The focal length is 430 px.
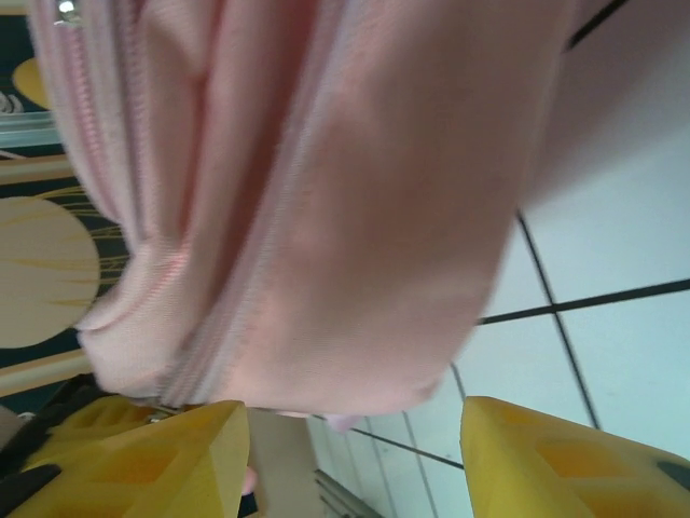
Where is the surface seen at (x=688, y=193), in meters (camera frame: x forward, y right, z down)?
(0.139, 0.114, -0.023)

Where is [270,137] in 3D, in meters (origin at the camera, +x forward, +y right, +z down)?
(0.101, -0.018, -0.030)

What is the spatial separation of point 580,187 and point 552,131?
0.089ft

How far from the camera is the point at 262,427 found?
2.491 ft

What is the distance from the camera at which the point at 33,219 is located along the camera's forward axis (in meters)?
0.730

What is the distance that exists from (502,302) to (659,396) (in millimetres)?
83

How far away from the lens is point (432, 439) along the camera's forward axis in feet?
1.103

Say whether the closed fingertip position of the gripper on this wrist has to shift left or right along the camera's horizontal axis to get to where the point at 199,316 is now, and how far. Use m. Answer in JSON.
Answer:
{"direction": "left", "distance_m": 0.040}

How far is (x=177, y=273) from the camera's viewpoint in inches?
4.15

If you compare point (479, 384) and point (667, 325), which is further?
point (479, 384)

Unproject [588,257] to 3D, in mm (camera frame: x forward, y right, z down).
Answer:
(178, 102, -3)

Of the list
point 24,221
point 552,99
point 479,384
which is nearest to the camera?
point 552,99

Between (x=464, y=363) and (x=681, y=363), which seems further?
(x=464, y=363)

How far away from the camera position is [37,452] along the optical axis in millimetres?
146

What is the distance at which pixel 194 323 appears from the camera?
0.113 m

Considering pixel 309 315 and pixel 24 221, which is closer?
pixel 309 315

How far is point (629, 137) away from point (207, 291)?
6.08 inches

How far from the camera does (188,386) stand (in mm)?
125

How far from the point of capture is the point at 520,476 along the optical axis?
2.43 inches

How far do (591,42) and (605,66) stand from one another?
0.036ft

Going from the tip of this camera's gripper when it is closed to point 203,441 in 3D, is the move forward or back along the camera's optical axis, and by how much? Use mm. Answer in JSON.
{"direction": "back", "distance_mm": 22}

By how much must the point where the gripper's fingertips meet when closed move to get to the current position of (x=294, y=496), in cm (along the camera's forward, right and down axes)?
(65.8, -9.1, 38.0)

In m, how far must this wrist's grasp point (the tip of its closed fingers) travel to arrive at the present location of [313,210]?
0.049

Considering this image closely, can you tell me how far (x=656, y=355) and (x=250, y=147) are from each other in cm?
16.6

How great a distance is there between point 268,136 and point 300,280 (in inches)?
1.40

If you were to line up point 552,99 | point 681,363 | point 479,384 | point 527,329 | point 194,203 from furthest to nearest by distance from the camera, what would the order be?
1. point 479,384
2. point 527,329
3. point 552,99
4. point 681,363
5. point 194,203

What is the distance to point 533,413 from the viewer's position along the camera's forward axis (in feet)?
0.258
